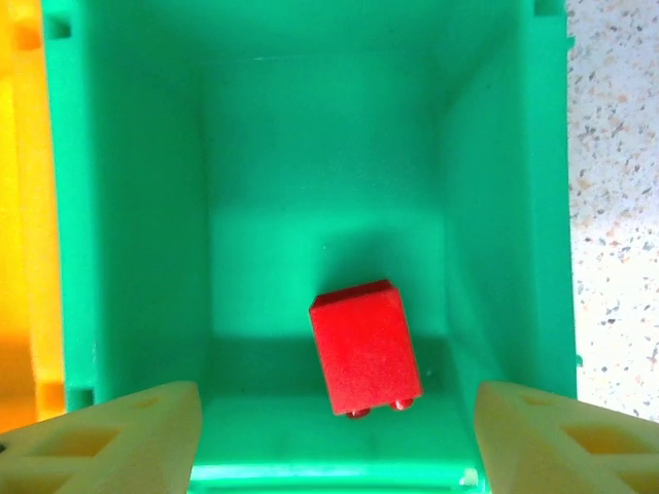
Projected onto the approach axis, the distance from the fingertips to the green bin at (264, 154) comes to 100 mm.
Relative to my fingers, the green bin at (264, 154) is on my left.
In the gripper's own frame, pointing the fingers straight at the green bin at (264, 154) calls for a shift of 30 mm left and 34 mm up.
